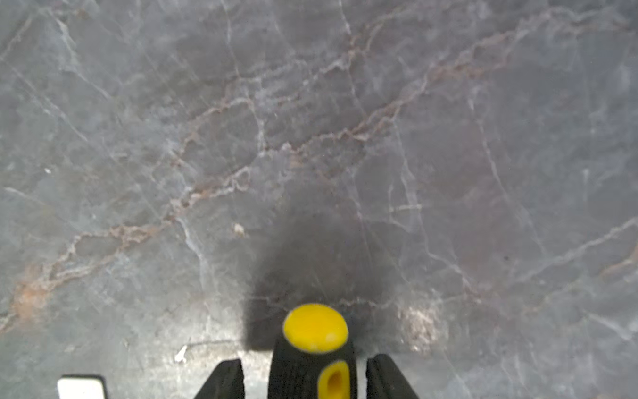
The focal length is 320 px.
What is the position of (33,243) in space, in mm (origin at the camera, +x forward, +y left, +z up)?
(101, 95, -14)

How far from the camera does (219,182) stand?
9.7 cm

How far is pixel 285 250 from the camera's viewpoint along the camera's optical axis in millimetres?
100

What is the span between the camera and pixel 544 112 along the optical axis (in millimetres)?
92

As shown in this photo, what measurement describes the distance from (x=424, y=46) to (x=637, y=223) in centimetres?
8.0

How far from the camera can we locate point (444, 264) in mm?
100

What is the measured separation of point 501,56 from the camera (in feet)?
0.295

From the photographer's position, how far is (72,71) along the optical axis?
9.1 centimetres

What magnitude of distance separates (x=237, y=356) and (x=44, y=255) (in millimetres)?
72

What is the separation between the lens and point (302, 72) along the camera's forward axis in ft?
0.299

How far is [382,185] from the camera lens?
0.316 ft

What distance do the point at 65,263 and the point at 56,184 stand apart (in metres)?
0.025

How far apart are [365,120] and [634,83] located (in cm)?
7.3

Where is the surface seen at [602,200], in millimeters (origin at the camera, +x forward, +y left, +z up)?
(97, -83, 0)

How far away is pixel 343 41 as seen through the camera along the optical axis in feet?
0.294

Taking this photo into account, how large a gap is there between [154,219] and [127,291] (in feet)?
0.085

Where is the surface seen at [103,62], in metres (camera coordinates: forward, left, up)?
(0.091, 0.064, 0.038)

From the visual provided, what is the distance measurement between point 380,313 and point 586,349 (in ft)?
0.217
